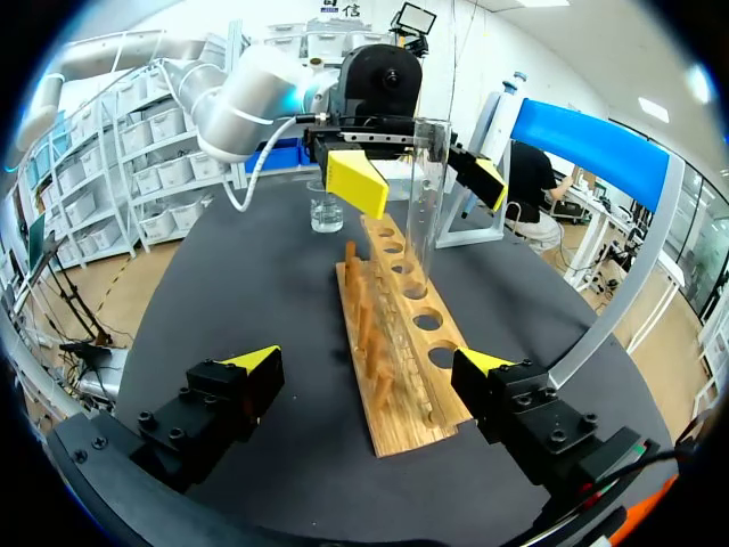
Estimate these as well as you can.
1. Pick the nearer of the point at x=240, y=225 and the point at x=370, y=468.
The point at x=370, y=468
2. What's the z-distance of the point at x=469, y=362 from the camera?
9.1 centimetres
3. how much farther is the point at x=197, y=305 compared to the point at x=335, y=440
10.3 centimetres
